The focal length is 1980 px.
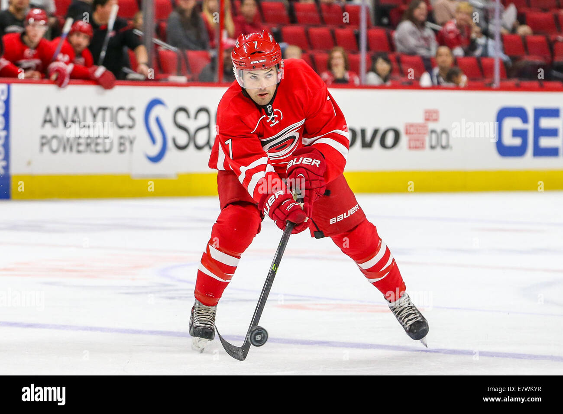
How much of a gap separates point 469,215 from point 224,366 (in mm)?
9213

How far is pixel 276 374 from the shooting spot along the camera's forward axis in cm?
562

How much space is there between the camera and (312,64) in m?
18.4

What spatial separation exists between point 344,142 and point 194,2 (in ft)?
34.3

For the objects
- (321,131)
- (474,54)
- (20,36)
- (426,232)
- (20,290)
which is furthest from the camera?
(474,54)

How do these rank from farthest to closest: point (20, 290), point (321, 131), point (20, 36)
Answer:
point (20, 36)
point (20, 290)
point (321, 131)

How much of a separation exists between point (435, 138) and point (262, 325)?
1259cm

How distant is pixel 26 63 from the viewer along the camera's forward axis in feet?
53.8

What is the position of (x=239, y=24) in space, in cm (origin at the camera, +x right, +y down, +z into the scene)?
(-38, -165, 1787)

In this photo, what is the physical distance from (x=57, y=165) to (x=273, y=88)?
10.4 metres

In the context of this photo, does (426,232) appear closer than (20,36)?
Yes

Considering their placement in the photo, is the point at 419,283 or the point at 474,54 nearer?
the point at 419,283

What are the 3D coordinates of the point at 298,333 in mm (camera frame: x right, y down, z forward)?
(58, 440, 6887)

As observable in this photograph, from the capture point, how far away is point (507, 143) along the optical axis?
20.0 m

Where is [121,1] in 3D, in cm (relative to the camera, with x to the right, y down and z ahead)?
(-136, -175, 1686)

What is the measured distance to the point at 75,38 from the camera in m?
16.5

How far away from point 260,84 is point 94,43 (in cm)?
1062

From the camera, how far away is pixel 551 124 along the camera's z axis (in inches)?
794

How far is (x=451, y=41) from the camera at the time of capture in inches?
766

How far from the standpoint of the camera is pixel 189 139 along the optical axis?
17.8 m

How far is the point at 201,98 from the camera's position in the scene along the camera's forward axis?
1778cm

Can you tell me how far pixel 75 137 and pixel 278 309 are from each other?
924 centimetres

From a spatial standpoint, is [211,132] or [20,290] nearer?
[20,290]
